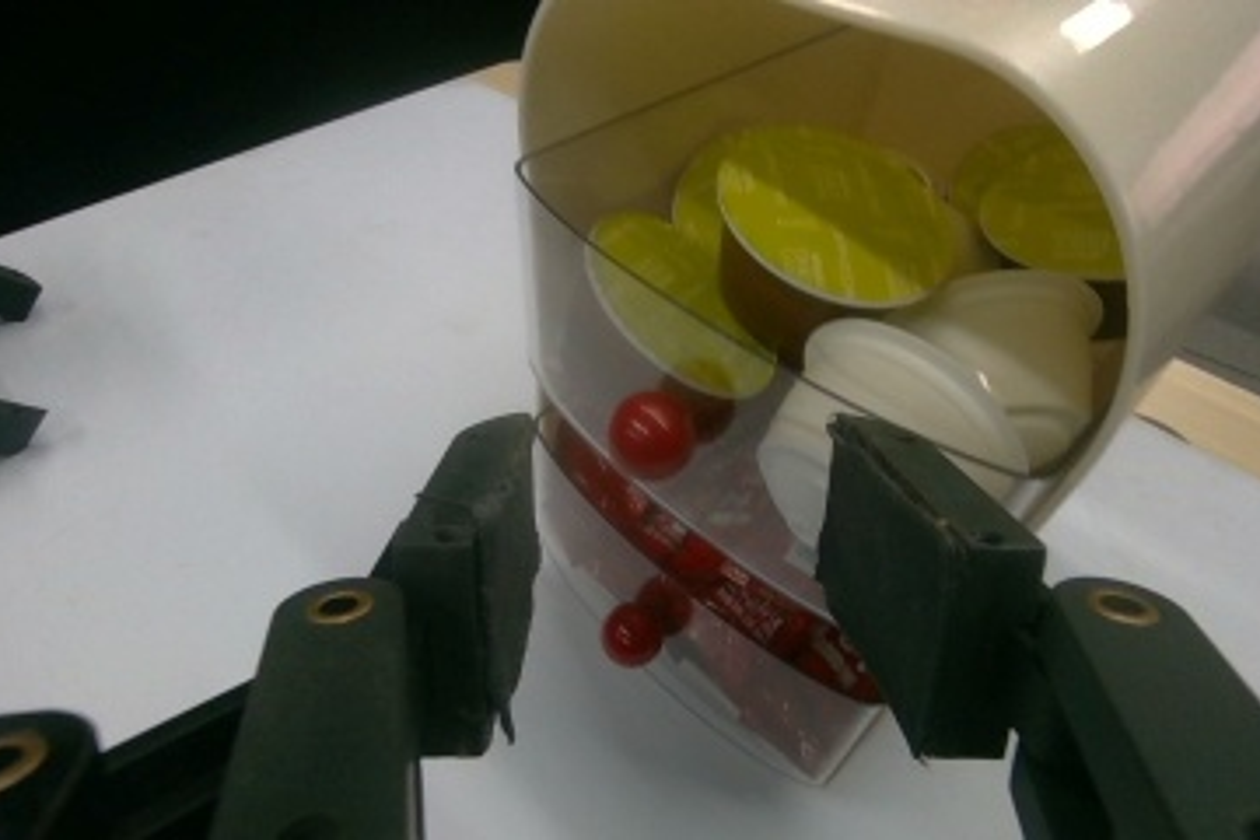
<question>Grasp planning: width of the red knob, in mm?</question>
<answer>approximately 17 mm</answer>
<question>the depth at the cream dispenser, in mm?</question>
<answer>approximately 105 mm</answer>
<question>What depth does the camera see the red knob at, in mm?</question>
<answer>approximately 145 mm</answer>
